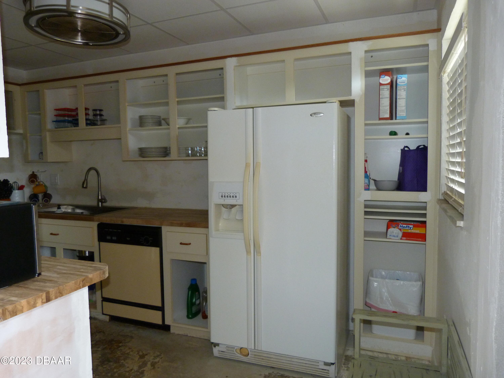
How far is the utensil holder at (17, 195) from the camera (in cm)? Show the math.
Edge pixels: (10, 196), (24, 196)
True span ~ 14.7 cm
Apparent span = 24 - 10 = 14 px
Focal length ~ 360 px
Depth = focal length * true span / apparent span = 360 * 14.7 / 14 = 378.0 cm
